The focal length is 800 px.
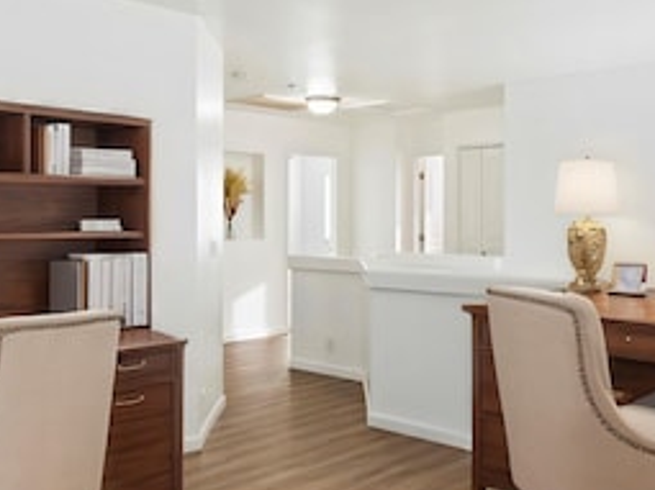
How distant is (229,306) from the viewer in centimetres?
851

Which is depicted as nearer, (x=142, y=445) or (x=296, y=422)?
(x=142, y=445)

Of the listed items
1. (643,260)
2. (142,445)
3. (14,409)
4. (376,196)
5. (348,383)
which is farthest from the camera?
(376,196)

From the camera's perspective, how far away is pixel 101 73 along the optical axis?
392 centimetres

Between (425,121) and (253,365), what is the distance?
129 inches

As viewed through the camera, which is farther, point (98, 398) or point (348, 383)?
point (348, 383)

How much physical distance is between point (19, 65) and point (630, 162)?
3593mm

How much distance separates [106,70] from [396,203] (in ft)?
17.4

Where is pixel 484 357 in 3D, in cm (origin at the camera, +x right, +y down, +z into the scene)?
(70, 50, 349)

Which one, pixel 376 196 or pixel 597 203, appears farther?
pixel 376 196

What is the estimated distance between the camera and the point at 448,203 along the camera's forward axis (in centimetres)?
829

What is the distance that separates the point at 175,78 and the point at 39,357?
2291 millimetres

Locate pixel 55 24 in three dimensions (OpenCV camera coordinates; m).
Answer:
(-1.21, -0.99, 3.74)

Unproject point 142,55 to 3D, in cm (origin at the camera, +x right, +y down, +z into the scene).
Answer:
(-90, -94, 410)

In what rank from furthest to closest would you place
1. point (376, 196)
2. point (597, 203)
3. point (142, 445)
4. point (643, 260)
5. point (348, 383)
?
point (376, 196) → point (348, 383) → point (643, 260) → point (597, 203) → point (142, 445)

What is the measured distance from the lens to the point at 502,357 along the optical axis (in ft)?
8.95

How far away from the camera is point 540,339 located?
2537mm

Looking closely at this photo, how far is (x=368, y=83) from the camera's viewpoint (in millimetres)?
6245

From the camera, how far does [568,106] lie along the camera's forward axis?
17.8ft

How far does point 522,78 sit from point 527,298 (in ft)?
11.4

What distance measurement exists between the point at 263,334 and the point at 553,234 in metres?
4.15

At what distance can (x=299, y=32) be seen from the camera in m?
4.52

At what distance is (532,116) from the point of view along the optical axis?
5.65 metres
